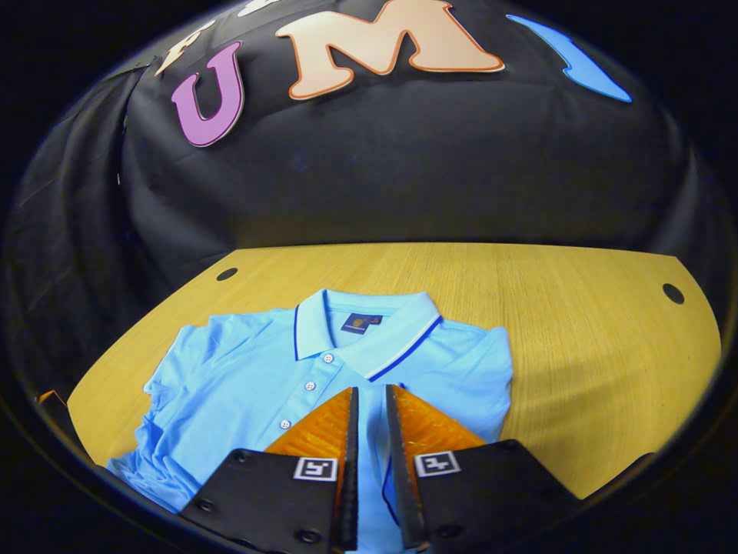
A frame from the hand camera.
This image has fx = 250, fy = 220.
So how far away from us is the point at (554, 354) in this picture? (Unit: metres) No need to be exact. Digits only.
0.18
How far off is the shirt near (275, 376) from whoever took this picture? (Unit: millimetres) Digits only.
216
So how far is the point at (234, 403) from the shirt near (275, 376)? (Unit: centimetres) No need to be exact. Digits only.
6
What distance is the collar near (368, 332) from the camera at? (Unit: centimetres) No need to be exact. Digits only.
26
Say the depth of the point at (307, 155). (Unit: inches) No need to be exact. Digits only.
15
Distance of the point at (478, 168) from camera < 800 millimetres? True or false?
True
